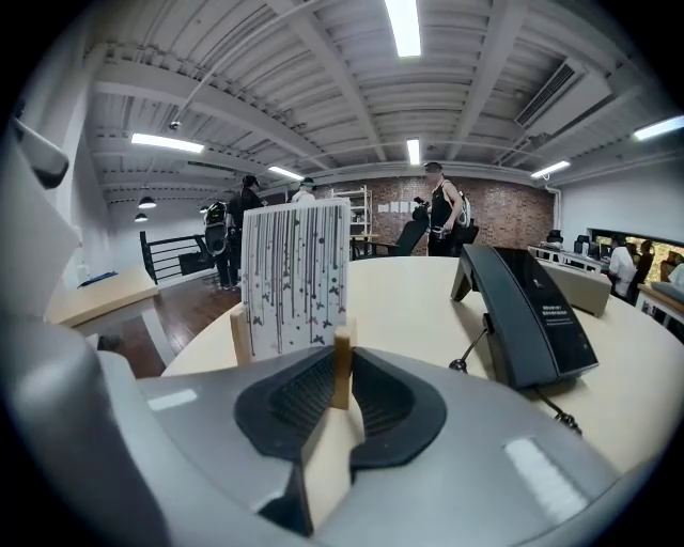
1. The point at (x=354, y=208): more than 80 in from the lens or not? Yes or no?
Yes.
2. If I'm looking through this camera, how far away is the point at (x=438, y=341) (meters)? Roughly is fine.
0.17 m from the camera.
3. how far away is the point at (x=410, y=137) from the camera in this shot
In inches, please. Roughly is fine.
105 in.
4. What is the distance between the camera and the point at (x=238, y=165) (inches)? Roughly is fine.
It's roughly 128 in from the lens.
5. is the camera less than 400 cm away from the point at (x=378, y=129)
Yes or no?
Yes.
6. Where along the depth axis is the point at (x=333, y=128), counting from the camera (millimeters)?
Approximately 2512 mm.
